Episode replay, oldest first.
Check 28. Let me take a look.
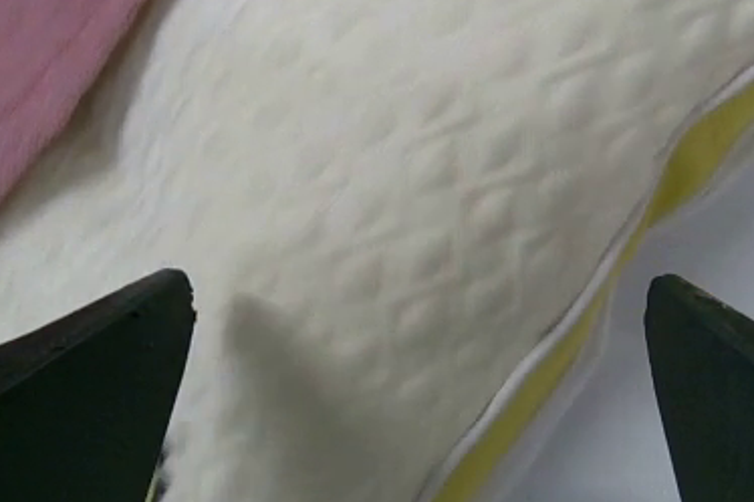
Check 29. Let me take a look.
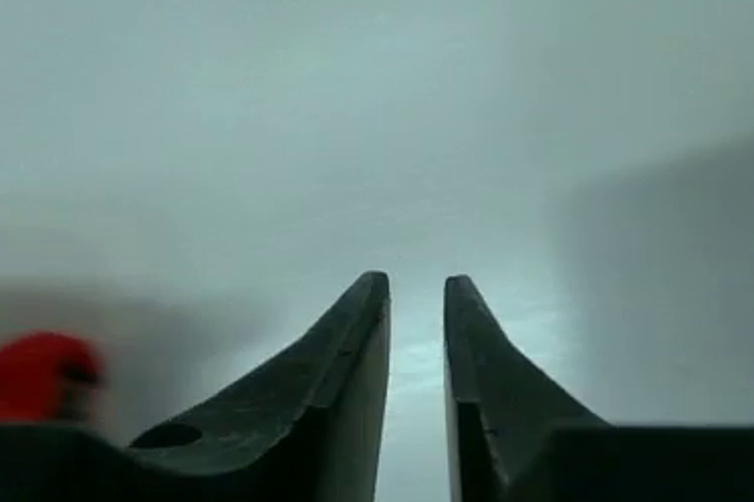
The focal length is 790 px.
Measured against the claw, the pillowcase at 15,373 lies left.
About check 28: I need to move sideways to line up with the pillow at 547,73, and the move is 0.025m right.
